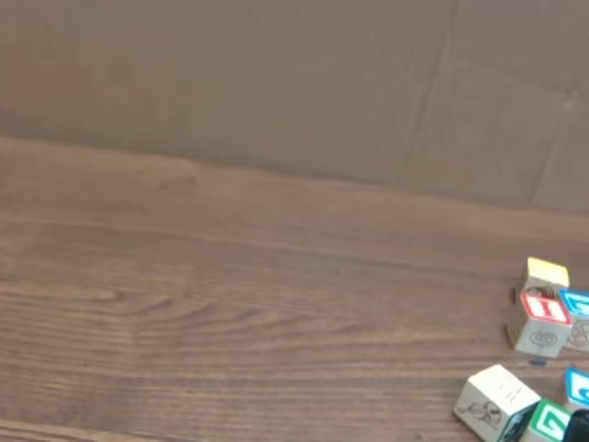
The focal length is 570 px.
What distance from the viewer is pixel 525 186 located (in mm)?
639

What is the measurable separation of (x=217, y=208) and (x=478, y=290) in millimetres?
234

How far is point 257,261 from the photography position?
17.84 inches

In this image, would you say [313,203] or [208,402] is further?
[313,203]

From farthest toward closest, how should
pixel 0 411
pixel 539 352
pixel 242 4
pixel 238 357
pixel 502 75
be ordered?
pixel 502 75 → pixel 242 4 → pixel 539 352 → pixel 238 357 → pixel 0 411

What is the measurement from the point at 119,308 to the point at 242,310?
0.274 feet

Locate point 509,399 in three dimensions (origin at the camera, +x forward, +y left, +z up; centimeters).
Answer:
(31.6, -11.7, -9.8)

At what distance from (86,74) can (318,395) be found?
0.411 metres

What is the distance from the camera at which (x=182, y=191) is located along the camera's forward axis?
1.766 ft

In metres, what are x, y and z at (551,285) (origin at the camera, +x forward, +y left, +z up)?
(0.439, -0.192, -0.049)

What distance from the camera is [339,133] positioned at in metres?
0.602

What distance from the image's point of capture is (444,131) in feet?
1.984

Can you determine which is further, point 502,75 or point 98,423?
point 502,75

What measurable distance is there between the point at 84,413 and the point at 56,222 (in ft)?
0.682

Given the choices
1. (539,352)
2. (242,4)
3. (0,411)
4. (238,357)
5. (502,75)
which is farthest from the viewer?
(502,75)

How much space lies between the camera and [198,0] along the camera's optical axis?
1.764 feet

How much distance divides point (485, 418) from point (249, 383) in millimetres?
135

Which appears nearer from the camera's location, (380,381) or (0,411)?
(0,411)

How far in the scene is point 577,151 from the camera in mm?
622

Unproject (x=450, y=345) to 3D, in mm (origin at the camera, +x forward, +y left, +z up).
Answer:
(399, -107, -86)

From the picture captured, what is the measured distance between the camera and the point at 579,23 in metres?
0.560

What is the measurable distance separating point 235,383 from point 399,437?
98 millimetres

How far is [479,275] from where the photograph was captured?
49.2cm
